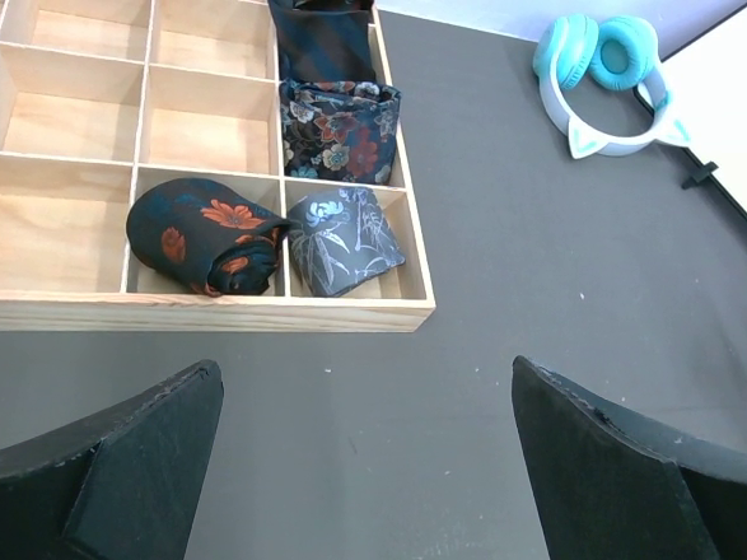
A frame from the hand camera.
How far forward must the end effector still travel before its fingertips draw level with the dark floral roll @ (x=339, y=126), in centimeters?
around 28.3 centimeters

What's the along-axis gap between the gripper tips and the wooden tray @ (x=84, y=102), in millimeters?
around 325 millimeters

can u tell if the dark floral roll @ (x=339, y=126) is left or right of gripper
left

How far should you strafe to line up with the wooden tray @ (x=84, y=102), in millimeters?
left: 244 millimeters

